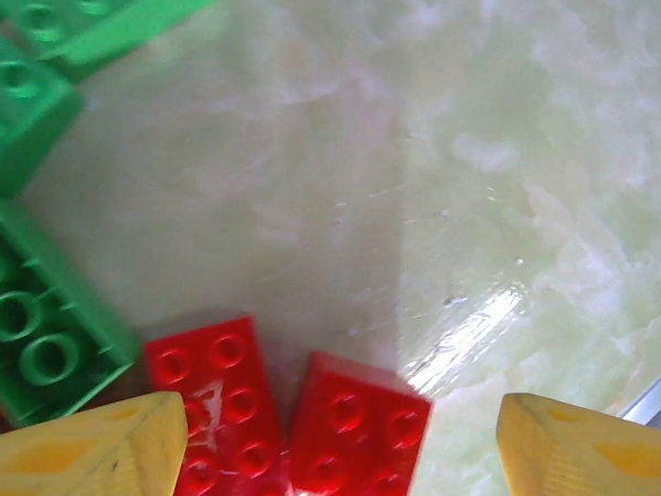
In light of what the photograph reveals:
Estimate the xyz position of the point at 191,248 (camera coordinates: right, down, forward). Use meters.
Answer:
(-0.047, 0.000, 0.149)

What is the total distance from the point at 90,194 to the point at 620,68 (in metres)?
0.208

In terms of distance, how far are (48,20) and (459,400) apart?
0.180 m

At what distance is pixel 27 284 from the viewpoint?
12.4 cm

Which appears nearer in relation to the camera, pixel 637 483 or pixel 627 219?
pixel 637 483

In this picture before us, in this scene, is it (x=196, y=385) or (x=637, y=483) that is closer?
(x=637, y=483)

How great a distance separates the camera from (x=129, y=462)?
0.071 meters

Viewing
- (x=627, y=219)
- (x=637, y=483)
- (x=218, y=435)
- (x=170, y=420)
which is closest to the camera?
(x=637, y=483)

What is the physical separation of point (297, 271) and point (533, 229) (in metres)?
0.091

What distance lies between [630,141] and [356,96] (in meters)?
0.112

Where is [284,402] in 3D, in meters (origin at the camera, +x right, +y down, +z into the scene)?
(-0.016, 0.053, 0.149)

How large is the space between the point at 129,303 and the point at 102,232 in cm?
2.5

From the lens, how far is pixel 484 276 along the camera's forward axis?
16.1cm

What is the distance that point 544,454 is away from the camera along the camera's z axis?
7.3 centimetres

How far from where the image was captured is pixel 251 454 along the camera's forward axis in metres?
0.125

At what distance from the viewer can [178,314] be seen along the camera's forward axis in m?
0.147

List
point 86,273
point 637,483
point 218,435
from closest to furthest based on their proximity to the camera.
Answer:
1. point 637,483
2. point 218,435
3. point 86,273

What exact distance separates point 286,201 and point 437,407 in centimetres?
9.1

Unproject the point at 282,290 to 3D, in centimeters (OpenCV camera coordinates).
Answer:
(-1.7, 1.5, 15.2)

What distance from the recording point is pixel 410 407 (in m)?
0.114

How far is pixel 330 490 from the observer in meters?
0.110

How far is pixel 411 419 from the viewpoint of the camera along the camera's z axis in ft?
0.371

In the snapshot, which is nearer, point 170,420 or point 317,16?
point 170,420
